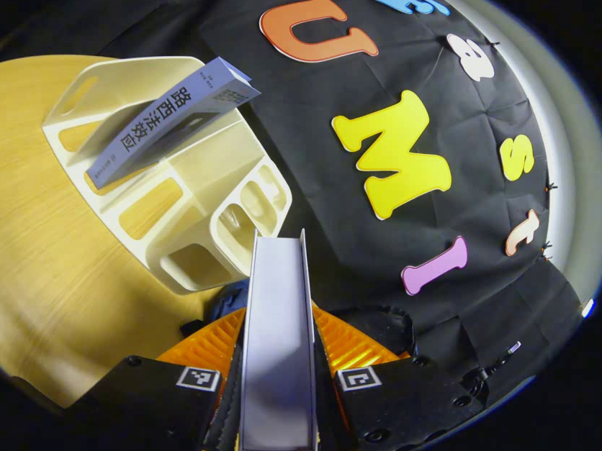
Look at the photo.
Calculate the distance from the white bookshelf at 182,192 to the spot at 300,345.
39.3 cm

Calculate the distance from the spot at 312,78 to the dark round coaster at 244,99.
Not in frame

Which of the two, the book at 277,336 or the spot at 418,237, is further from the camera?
The spot at 418,237

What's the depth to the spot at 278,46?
41.8 cm

